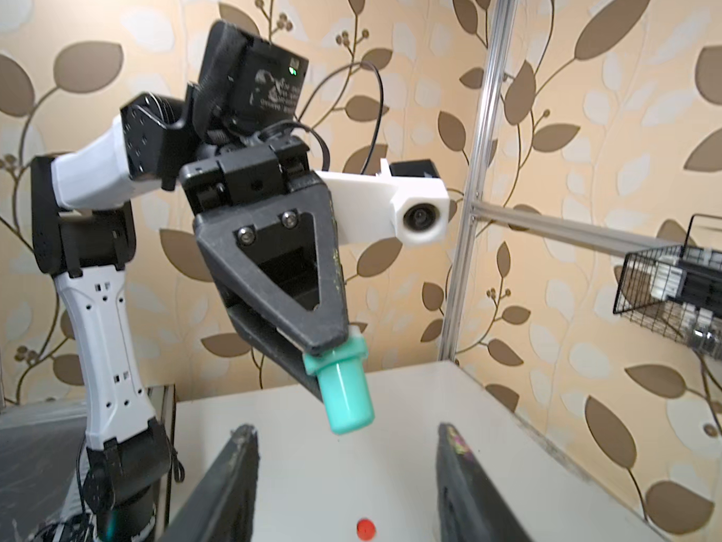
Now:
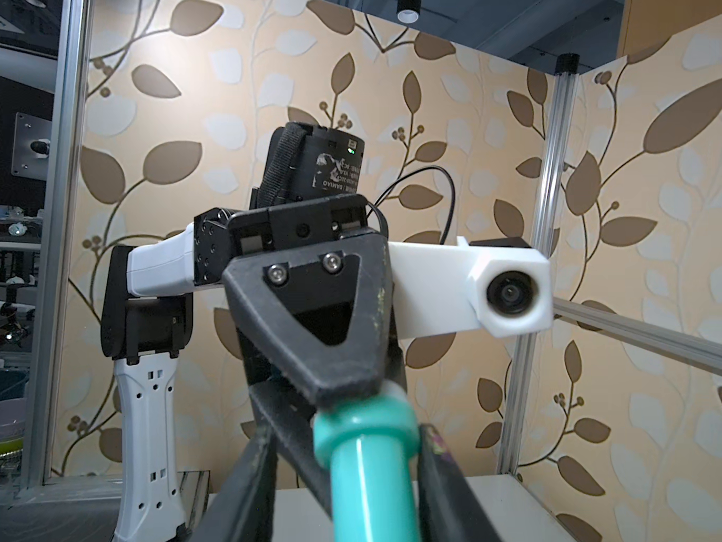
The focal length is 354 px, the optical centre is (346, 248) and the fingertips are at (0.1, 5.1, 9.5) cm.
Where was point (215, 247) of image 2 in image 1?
[147, 137]
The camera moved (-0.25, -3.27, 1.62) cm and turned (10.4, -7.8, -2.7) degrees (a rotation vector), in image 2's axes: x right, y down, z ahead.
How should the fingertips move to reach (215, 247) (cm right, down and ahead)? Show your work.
Same point in image 1: (147, 137)
Lens distortion: small, but non-square pixels can throw off triangulation
Estimated depth ≈ 29.5 cm
Right of the camera = (x − centre x) × depth / focal length = (215 − 346) × 29.5 / 354 = -10.9 cm
Down from the camera = (y − centre y) × depth / focal length = (247 − 248) × 29.5 / 354 = -0.1 cm
Offset = (right, down, depth) − fingertips = (-10.9, -0.1, 29.5) − (0.1, 5.1, 9.5) = (-11.0, -5.2, 20.0) cm
If I closed now, would that point be between the fingertips? no
